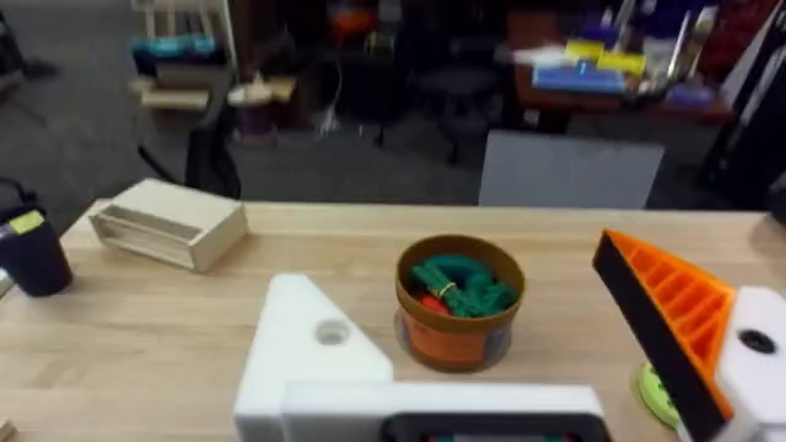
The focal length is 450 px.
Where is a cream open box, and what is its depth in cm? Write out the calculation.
Pixel: (166, 224)
Opposite edges: (104, 206), (239, 242)
Apparent span = √((239 − 104)² + (242 − 206)²) = 140 px
Actual span ≈ 20.0 cm
Distance = focal length × actual span ÷ apparent span = 450 × 20.0 ÷ 140 = 64.3 cm
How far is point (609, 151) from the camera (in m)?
1.594
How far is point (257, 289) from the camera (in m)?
0.594
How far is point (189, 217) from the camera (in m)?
0.636
